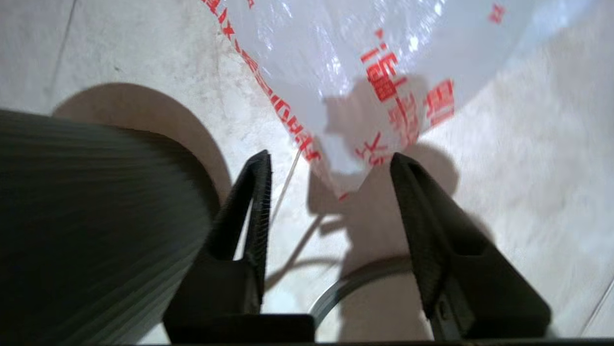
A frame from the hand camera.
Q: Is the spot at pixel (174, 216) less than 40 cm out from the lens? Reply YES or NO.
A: YES
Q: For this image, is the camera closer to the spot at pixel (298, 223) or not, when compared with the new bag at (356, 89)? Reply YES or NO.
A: NO
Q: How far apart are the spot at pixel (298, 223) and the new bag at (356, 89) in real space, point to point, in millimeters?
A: Approx. 166 mm
